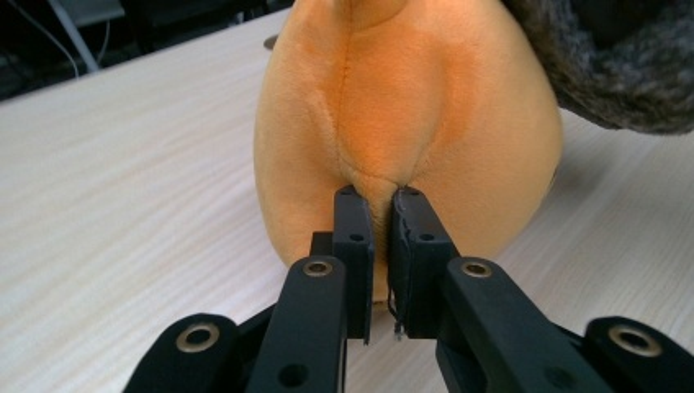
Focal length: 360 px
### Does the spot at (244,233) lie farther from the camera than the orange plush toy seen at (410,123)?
Yep

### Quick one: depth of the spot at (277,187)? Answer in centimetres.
10.5

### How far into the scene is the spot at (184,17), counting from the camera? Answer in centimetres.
117.5

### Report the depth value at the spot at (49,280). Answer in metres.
0.187

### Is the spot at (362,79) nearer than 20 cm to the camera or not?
Yep

